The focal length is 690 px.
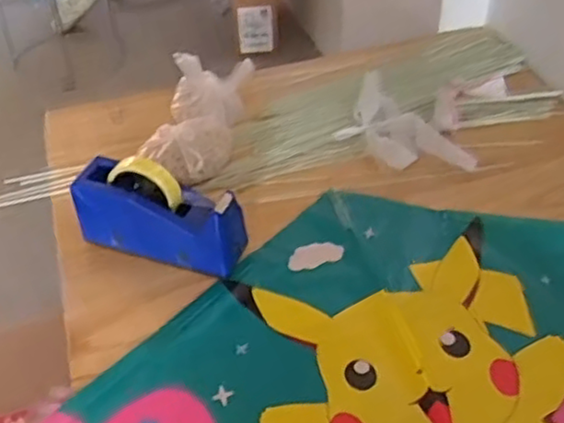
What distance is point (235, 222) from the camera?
2.743ft

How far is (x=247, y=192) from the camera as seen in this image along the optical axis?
966mm

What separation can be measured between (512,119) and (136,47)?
6.327 ft

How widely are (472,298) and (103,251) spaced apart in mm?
459

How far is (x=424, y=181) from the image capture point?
1003mm

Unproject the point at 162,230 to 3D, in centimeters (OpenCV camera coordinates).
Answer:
(-14.4, 2.3, 83.1)

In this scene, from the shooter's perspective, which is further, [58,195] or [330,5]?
[330,5]

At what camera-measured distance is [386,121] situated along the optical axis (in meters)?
1.05

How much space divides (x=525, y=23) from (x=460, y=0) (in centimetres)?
13.4

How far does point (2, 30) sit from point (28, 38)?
83 mm

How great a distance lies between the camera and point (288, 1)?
2.62 metres

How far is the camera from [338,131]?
105.3 centimetres

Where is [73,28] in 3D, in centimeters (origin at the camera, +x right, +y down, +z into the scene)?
(-72.9, -63.9, 243.2)

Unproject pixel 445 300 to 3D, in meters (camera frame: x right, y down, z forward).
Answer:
(0.195, 0.107, 0.820)

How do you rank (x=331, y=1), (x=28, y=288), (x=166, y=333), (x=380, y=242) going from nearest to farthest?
(x=166, y=333), (x=380, y=242), (x=28, y=288), (x=331, y=1)

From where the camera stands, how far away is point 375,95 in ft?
3.45

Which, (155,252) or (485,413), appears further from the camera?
(155,252)

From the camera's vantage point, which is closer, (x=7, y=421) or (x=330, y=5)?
(x=7, y=421)

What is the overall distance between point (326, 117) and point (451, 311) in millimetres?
383

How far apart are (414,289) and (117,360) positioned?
358mm

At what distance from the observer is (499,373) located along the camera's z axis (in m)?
0.75

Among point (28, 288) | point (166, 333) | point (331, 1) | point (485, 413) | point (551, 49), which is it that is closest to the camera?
point (485, 413)

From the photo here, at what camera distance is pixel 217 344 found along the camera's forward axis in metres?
0.79
